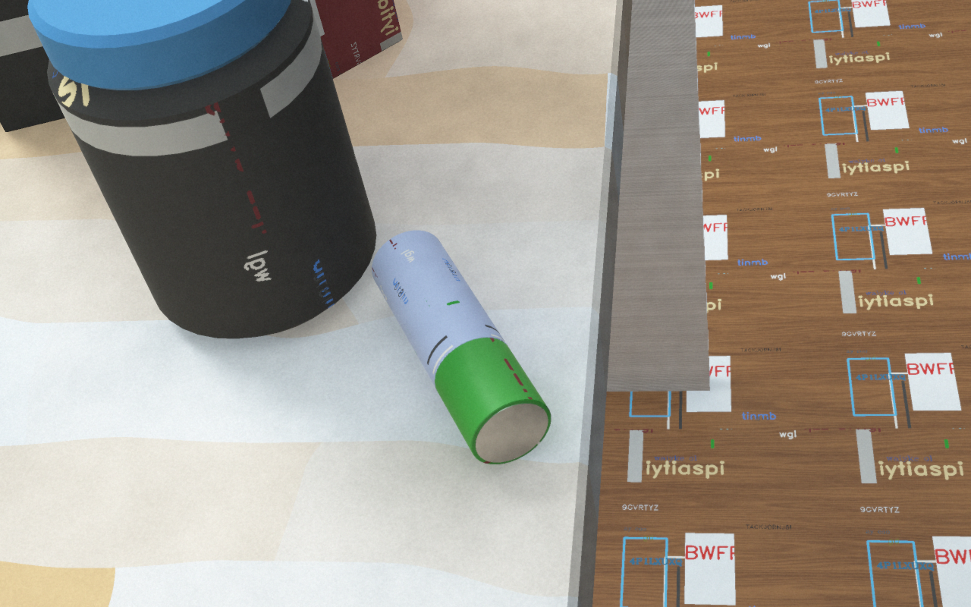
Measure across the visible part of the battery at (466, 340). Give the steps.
Actual span: about 2.0 cm
Edges: (424, 368), (492, 324)
Apparent span = sqrt((492 - 424)^2 + (368 - 324)^2) = 81 px
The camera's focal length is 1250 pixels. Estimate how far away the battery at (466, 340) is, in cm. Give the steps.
Depth = focal length * actual span / apparent span = 1250 * 2.0 / 81 = 30.9 cm
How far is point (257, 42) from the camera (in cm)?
28.9
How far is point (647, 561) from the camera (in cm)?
132.9
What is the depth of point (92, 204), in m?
0.401
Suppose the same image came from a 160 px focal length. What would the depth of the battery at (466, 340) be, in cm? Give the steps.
Depth = focal length * actual span / apparent span = 160 * 2.0 / 81 = 4.0 cm
